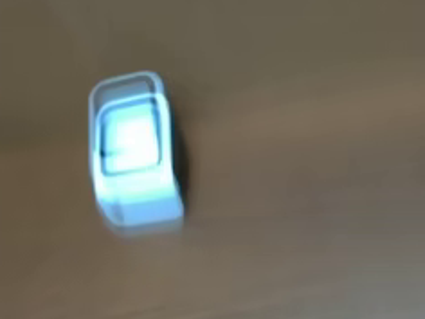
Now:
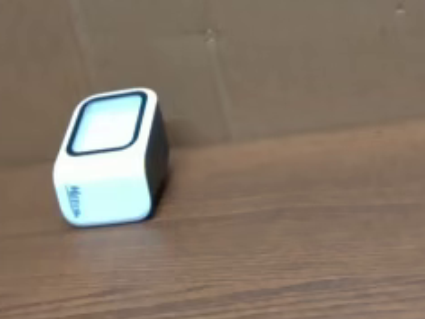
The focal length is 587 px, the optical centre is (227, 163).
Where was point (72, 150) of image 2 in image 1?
[106, 169]
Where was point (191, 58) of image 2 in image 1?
[190, 48]
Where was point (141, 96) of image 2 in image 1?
[153, 102]
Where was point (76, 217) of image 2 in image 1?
[122, 224]
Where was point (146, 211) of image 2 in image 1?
[181, 214]
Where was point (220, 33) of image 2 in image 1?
[215, 26]
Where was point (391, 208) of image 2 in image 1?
[388, 203]
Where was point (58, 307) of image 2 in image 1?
out of view
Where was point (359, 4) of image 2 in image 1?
out of view
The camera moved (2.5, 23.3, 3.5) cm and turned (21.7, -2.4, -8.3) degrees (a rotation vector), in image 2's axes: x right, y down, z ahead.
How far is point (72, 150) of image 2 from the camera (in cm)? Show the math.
Same point in image 1: (106, 169)
Lens distortion: small
With the camera's turn undone = (106, 169) rotated by (-21.7, 2.4, 8.3) degrees = (107, 384)
Disparity in y = 384 - 150 = 234 px
Pixels from centre = 384 - 163 = 221 px
Depth = (focal length * move down - pixels from centre * move ahead) / disparity = (587 * 23.3 - 221 * 3.5) / 234 = (13677.1 - 773.5) / 234 = 12903.6 / 234 = 55.1 cm
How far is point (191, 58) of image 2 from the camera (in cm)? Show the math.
Same point in image 1: (190, 48)
Lens distortion: small
With the camera's turn undone = (190, 48) rotated by (-21.7, 2.4, 8.3) degrees = (216, 270)
Disparity in y = 270 - 58 = 212 px
Pixels from centre = 270 - 163 = 107 px
Depth = (focal length * move down - pixels from centre * move ahead) / disparity = (587 * 23.3 - 107 * 3.5) / 212 = (13677.1 - 374.5) / 212 = 13302.6 / 212 = 62.7 cm
